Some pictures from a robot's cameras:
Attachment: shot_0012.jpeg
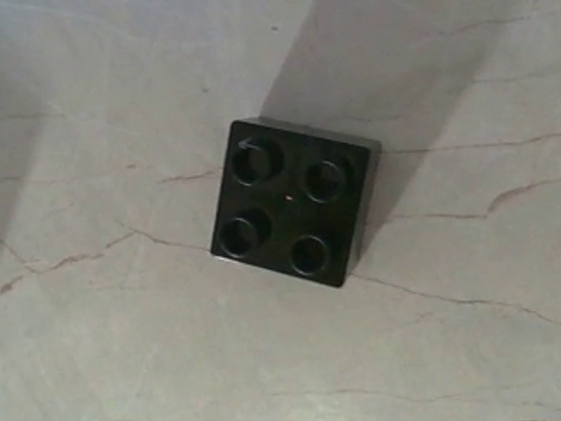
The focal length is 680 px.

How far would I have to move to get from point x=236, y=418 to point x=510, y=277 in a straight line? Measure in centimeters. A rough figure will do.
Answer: around 8 centimetres
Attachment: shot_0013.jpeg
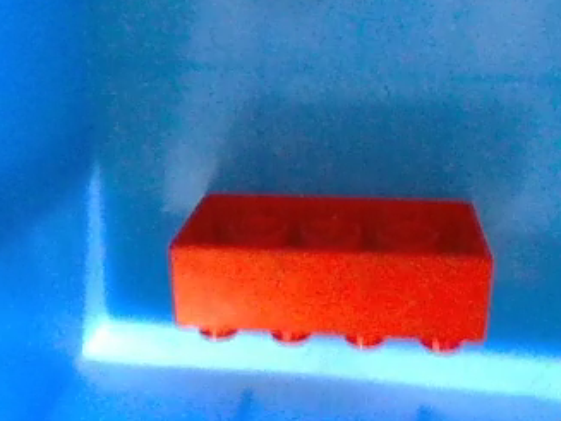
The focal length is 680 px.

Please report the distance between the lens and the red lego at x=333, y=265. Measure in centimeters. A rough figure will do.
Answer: around 13 centimetres
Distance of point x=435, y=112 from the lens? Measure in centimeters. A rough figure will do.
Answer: around 15 centimetres
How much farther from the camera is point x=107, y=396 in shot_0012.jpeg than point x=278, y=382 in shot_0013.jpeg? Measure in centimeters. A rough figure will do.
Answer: 3 centimetres
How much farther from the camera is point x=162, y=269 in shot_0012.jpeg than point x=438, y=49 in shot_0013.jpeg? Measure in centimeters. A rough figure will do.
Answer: 3 centimetres
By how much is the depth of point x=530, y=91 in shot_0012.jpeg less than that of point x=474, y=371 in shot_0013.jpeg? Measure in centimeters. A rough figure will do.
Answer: 2 centimetres
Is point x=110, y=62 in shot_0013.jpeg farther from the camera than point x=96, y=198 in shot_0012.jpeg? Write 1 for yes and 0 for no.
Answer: 0
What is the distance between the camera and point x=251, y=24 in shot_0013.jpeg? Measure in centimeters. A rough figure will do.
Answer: around 15 centimetres
